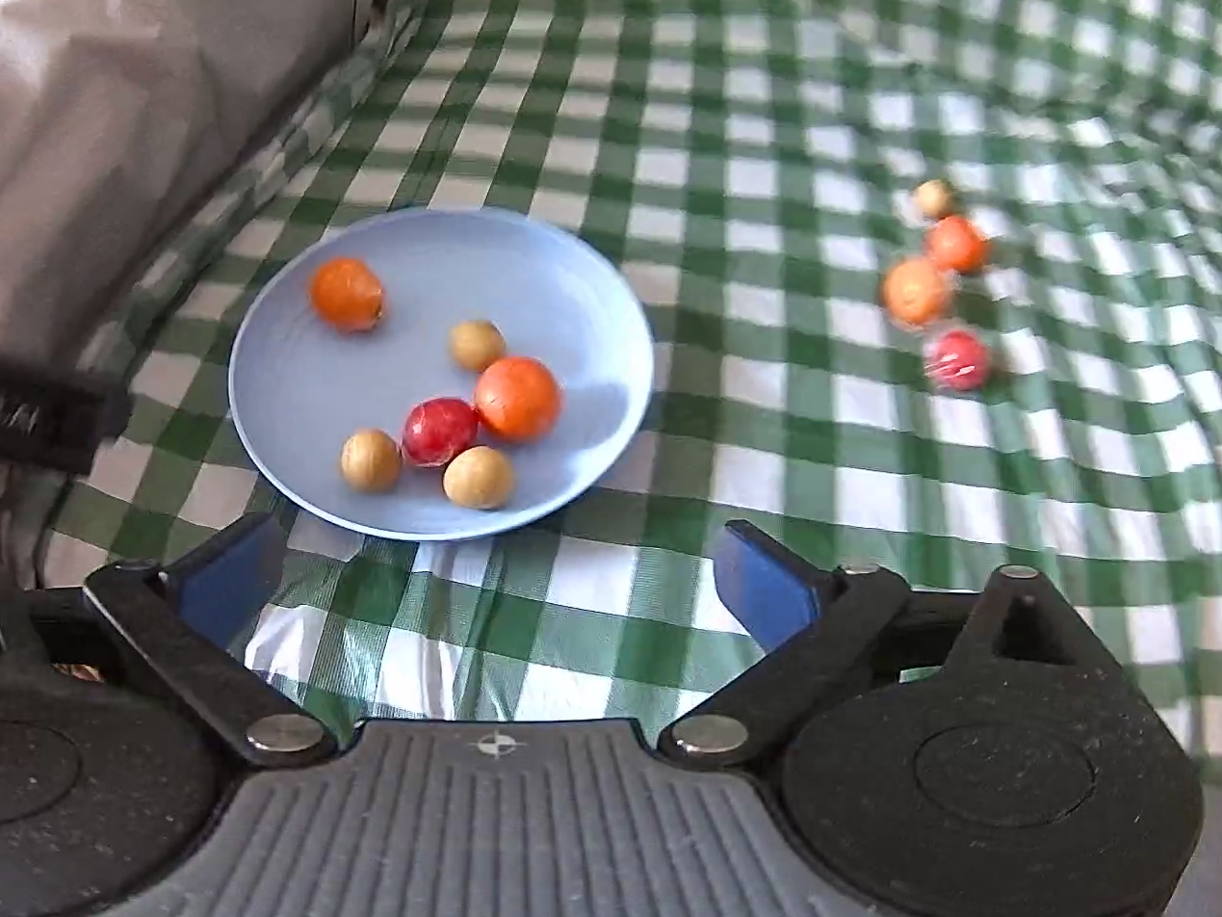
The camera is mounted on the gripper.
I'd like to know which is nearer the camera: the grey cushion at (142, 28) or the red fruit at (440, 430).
the red fruit
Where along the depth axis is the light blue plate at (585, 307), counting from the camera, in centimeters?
35.2 centimeters
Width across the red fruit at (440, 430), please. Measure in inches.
1.2 inches
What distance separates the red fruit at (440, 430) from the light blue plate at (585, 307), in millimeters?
105 millimeters
